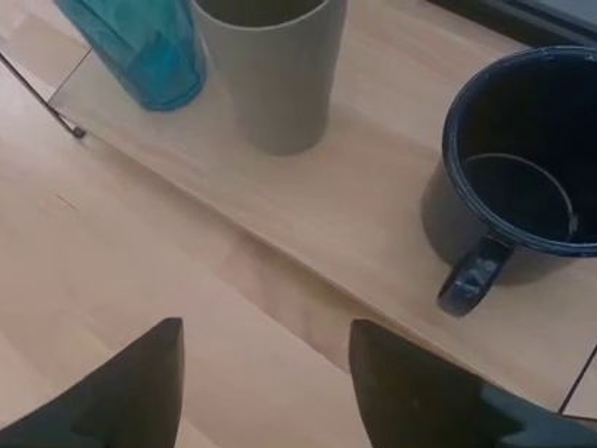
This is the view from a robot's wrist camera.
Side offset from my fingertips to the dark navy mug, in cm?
Right by 18.0 cm

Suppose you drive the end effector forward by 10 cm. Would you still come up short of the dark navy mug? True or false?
True

